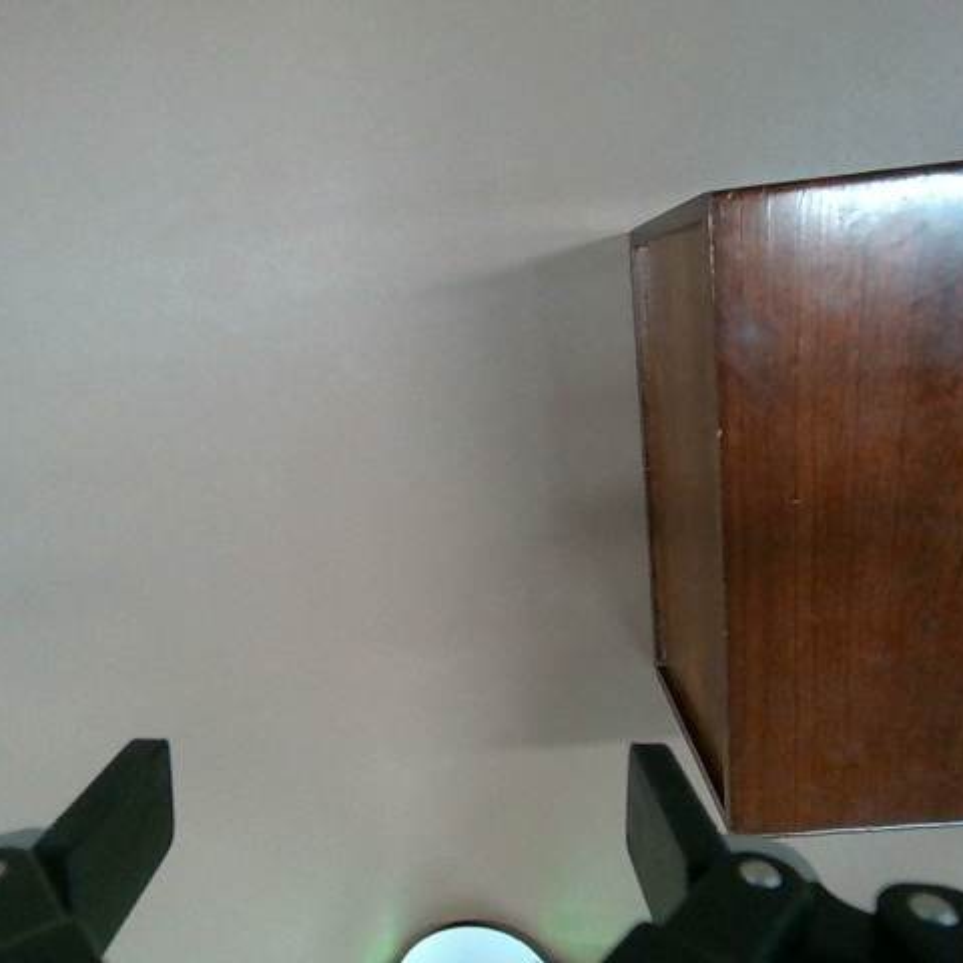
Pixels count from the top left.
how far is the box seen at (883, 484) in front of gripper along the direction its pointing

223 mm

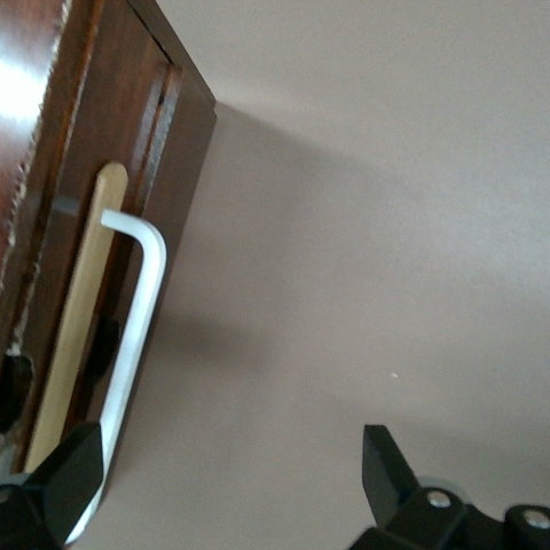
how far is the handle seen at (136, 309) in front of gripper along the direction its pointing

39 mm

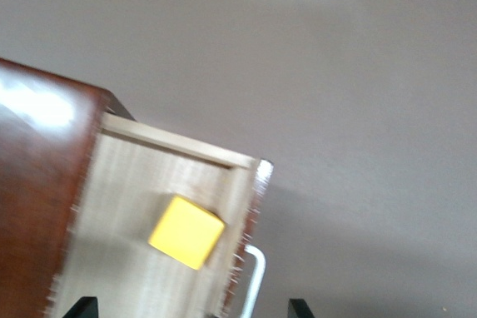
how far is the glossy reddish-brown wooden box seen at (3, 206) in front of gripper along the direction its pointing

66 mm

